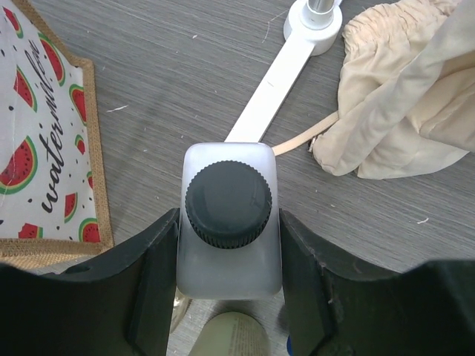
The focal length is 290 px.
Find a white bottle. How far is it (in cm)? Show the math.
Pixel: (228, 259)
Edge pixels: (228, 142), (228, 299)
Apparent size = 299 - 142 = 157 px
Actual size ≈ 7.2 cm
Depth = focal length × actual size / apparent size = 290 × 7.2 / 157 = 13.3 cm
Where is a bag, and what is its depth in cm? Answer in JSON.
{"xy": [55, 220], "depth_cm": 23.6}
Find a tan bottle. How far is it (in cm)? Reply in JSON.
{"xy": [231, 334], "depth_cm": 22.6}
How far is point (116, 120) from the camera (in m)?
0.325
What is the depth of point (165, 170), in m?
0.310
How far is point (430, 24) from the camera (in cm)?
29.6
